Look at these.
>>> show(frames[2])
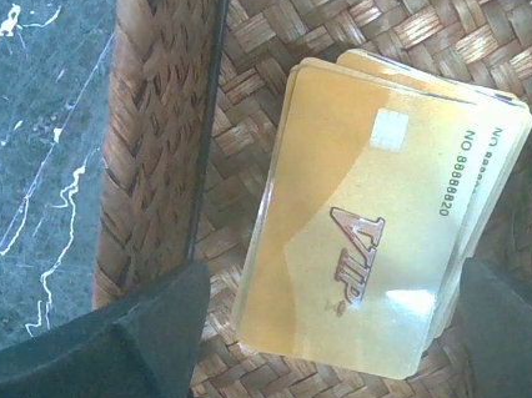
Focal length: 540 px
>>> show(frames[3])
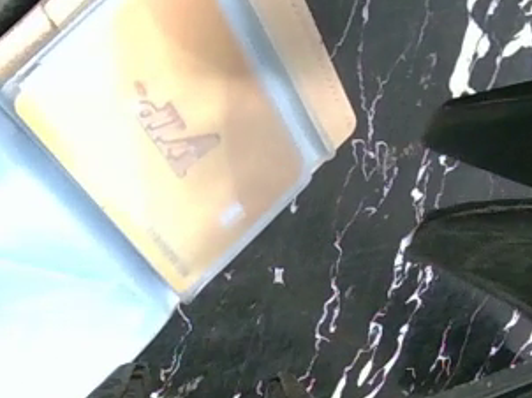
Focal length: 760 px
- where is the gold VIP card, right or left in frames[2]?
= right
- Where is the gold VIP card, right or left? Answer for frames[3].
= left
